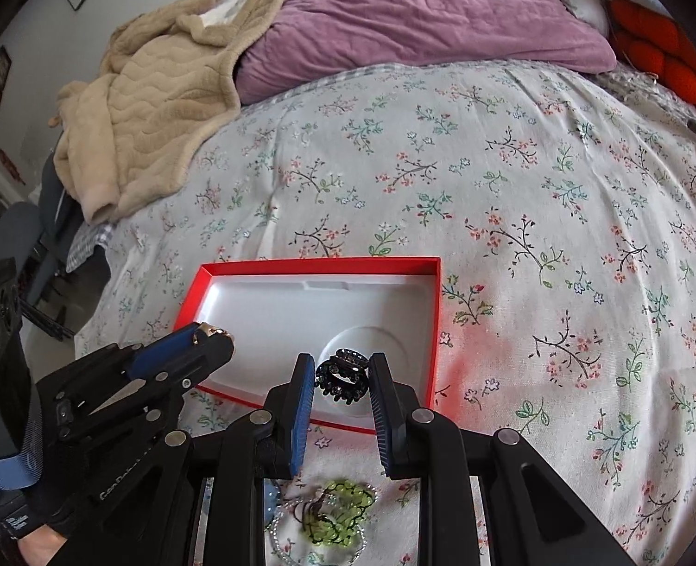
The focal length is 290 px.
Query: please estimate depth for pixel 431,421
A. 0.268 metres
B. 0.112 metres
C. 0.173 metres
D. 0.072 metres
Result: D
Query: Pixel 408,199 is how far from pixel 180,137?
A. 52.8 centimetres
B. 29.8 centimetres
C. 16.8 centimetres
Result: A
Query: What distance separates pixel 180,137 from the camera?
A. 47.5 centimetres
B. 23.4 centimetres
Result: A
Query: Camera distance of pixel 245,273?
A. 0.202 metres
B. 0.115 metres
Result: A
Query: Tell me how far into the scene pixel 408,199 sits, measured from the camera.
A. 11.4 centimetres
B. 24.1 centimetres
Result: B
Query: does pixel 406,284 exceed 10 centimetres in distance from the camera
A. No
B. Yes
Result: B
